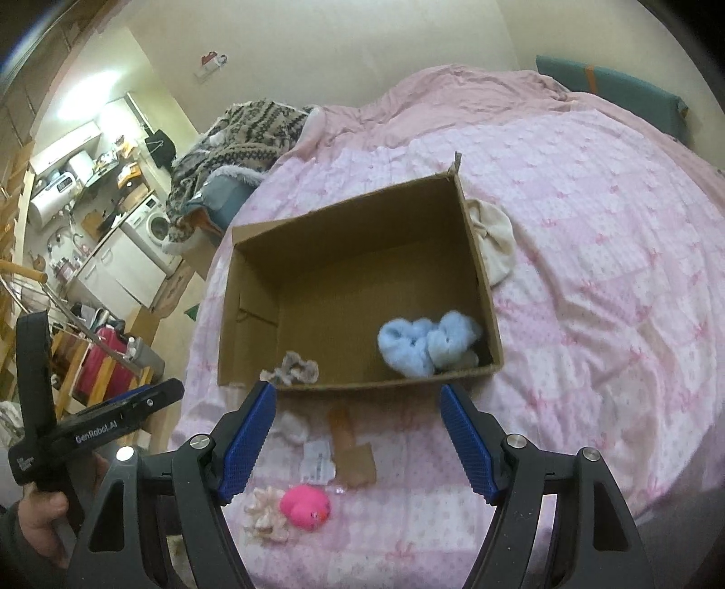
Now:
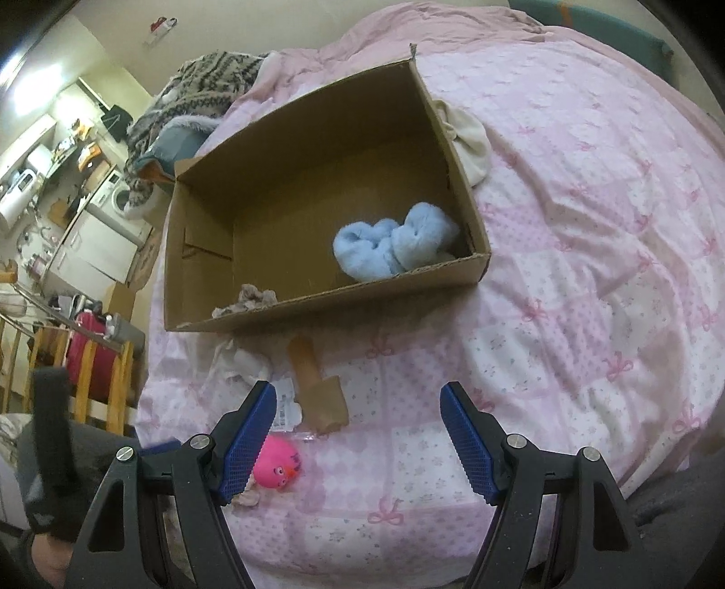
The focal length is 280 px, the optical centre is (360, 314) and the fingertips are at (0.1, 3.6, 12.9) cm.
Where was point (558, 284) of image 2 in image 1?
[558, 377]
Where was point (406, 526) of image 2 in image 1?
[416, 563]
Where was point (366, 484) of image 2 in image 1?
[385, 530]
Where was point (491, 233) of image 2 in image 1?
[508, 330]
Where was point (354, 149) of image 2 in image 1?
[397, 242]
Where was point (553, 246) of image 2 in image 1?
[560, 342]
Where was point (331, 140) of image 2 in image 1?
[378, 234]
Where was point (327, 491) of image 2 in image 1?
[351, 534]
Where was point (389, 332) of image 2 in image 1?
[415, 411]
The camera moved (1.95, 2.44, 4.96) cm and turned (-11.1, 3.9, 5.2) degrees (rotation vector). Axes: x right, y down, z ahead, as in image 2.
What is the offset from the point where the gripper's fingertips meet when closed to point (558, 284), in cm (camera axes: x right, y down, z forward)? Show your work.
Match in image 1: (558, 377)
Lens distortion: too large to triangulate
Estimated depth ~ 18.5 cm
Right of the camera ~ 16.1 cm
Down from the camera ~ -2.4 cm
From the fingertips = (right, down, depth) - fingertips = (16.1, -2.4, 18.5) - (0.1, 3.6, 12.9) = (16.0, -6.0, 5.6) cm
If I closed now, would that point be between the fingertips? no
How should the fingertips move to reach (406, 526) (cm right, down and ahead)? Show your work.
Match in image 1: (416, 563)
Lens distortion: too large to triangulate
Estimated depth ~ 13.7 cm
Right of the camera ~ 2.9 cm
Down from the camera ~ 13.4 cm
From the fingertips = (right, down, depth) - fingertips = (2.9, 13.4, 13.7) - (0.1, 3.6, 12.9) = (2.8, 9.8, 0.8) cm
If I closed now, would that point be between the fingertips? no
